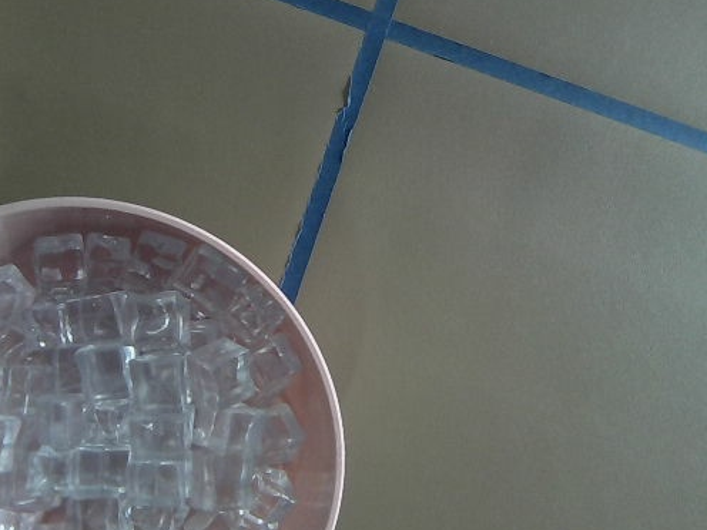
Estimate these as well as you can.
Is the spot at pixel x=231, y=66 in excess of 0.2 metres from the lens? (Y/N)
Y
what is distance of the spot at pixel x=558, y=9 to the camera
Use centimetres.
about 33.8 centimetres
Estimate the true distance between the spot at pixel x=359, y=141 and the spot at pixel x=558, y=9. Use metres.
about 0.121 metres
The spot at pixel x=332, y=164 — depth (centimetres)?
about 34.0 centimetres
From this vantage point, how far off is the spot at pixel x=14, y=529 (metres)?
about 0.291 metres
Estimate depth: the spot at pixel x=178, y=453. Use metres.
about 0.290 metres
